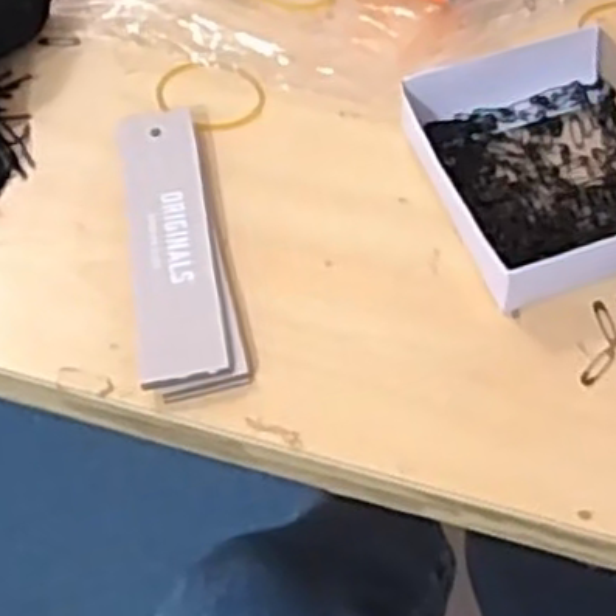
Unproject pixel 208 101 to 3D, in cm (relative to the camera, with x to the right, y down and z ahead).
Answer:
(-4.4, -9.2, 44.9)

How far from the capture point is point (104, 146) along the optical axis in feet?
1.428

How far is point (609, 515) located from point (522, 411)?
4.5cm

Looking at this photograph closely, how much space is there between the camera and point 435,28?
0.464 meters

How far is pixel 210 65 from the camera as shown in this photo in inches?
17.99

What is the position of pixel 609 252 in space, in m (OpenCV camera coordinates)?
(0.118, -0.022, 0.394)

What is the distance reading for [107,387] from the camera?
38.2 centimetres

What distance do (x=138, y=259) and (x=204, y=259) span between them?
25 mm

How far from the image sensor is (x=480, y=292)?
39.2cm

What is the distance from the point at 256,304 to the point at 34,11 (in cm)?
17.8

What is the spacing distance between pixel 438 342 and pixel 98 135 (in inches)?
6.80

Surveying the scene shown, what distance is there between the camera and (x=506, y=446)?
0.363 metres

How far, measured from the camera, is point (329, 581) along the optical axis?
50.8 centimetres

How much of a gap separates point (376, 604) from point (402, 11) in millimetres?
286

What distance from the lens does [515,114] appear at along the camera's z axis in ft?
1.425

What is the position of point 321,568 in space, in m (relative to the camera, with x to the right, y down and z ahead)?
(0.008, 0.122, 0.511)

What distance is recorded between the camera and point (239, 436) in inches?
14.58
